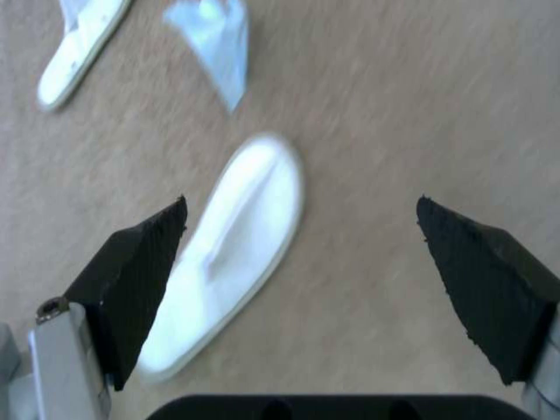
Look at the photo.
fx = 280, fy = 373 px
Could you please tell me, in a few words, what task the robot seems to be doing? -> Probably picking up footwear
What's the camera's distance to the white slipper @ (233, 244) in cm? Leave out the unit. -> 30.1
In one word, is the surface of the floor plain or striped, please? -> Plain
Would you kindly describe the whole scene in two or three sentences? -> A gripper with two black, rough-edged fingers is open above a brownish floor. A white slipper lies beside the left finger, and part of another is visible at the top left. Near the top there is also a crumpled, light blue, shiny item that tapers to a point.
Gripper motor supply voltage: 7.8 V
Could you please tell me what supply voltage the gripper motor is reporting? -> 7.8 V
